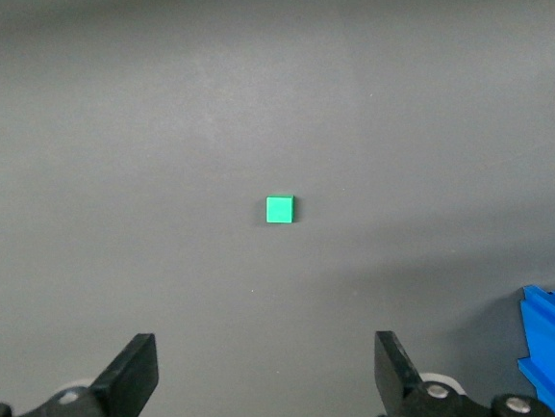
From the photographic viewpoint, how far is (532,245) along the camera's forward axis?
1.726 feet

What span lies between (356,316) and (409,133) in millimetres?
285

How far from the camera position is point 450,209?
53.2 centimetres

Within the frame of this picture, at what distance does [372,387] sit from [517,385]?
224 millimetres

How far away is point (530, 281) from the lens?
53.4 cm

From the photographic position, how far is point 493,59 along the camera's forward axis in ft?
1.63

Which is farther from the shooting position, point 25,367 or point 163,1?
point 25,367

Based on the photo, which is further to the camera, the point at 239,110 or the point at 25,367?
the point at 25,367

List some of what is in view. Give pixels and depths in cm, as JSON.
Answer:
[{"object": "green cube", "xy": [280, 209], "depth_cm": 53.9}]

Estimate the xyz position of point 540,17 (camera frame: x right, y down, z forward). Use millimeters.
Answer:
(349, -253, 484)

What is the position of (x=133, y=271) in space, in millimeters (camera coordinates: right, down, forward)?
(-230, 100, 600)

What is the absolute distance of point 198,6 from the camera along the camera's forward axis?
53.1cm

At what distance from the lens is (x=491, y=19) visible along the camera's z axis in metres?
0.49

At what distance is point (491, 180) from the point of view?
52.0 centimetres

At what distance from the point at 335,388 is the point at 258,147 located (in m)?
0.40

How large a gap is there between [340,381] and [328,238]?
0.24 metres

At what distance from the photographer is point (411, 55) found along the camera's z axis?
0.51m

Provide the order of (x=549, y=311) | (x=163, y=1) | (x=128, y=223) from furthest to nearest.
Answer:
(x=128, y=223) > (x=163, y=1) > (x=549, y=311)
